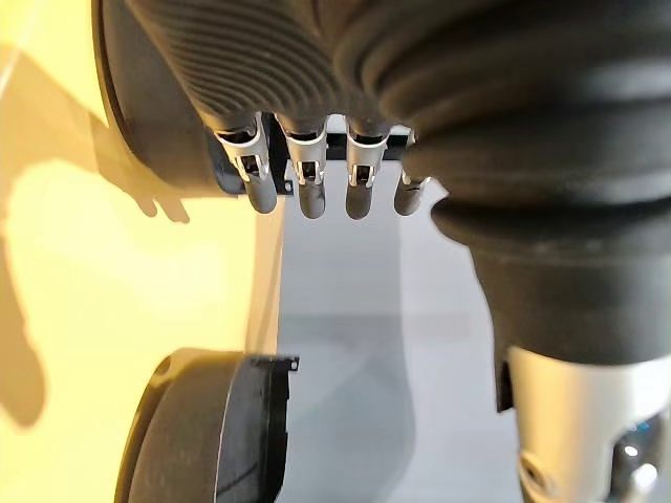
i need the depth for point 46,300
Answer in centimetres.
9.7 centimetres
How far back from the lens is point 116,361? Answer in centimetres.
13.0 centimetres
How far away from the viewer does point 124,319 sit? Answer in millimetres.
134 millimetres
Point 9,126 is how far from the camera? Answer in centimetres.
8.4 centimetres
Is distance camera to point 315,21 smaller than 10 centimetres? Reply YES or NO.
YES
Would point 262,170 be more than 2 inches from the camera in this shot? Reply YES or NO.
YES
